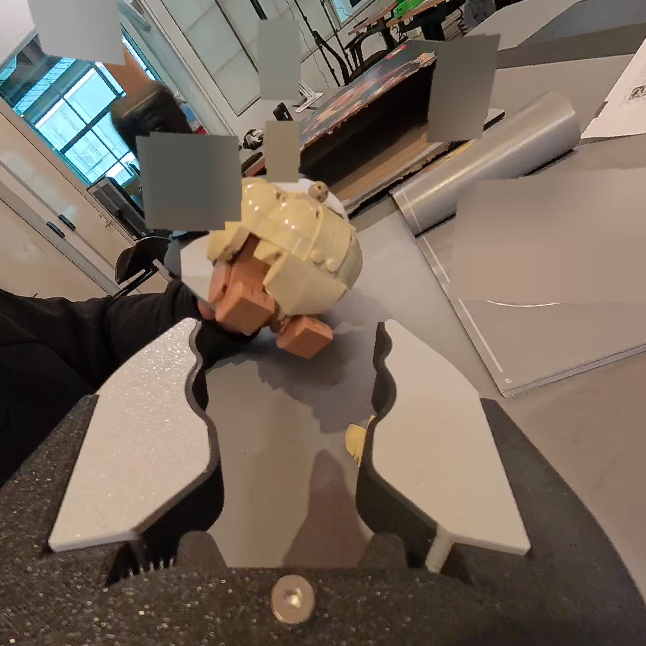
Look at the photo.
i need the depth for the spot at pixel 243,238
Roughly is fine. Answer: approx. 15 centimetres
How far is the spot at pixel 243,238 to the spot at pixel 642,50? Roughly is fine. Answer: approx. 38 centimetres
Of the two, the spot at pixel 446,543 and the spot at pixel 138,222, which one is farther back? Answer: the spot at pixel 138,222
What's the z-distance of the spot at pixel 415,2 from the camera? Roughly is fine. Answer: approx. 327 centimetres
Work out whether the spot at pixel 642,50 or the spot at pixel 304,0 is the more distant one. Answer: the spot at pixel 304,0
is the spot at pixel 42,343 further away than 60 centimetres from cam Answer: no
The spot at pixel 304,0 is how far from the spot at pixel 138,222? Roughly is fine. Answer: approx. 473 centimetres
